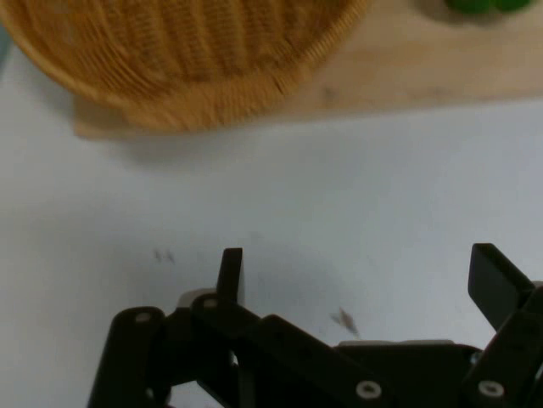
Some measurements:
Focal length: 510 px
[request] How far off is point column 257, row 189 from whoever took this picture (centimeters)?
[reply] 37.5
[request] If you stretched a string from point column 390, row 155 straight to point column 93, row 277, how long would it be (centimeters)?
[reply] 23.2
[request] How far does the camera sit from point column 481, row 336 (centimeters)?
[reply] 33.7
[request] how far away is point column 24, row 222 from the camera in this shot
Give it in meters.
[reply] 0.387
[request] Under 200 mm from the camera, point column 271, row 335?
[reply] Yes.
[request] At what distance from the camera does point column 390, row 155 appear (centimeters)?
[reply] 37.2
